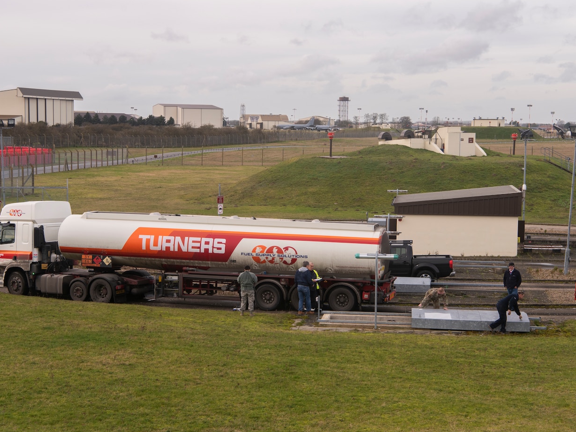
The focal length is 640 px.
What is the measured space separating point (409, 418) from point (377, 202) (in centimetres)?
4224

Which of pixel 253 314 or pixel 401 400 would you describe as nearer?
pixel 401 400

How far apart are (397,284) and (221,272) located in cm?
725

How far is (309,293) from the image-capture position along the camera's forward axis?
2230cm

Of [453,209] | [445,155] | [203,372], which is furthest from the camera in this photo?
[445,155]

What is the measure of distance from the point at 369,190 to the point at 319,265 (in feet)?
113

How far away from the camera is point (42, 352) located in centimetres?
1620

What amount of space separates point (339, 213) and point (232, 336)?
3228 cm

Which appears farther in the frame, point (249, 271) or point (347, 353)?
point (249, 271)

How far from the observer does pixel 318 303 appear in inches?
874

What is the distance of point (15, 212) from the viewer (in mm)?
25886

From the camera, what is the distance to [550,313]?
22.5 metres

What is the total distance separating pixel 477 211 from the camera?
34.3m

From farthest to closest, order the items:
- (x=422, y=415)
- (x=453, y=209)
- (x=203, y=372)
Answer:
(x=453, y=209) → (x=203, y=372) → (x=422, y=415)

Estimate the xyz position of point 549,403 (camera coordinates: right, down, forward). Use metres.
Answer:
(5.32, 3.83, 12.93)

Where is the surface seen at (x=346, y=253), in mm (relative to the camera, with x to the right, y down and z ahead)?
(2087, 1329, 22696)

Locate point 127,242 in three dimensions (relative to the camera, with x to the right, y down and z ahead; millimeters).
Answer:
(-6031, 986, 24446)

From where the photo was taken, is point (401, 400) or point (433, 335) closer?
point (401, 400)

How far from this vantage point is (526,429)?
37.6 feet

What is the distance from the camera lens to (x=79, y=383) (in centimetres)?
1394

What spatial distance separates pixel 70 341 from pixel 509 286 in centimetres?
1293

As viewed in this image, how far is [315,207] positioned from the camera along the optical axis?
178 ft

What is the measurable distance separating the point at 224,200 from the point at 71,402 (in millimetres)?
46894
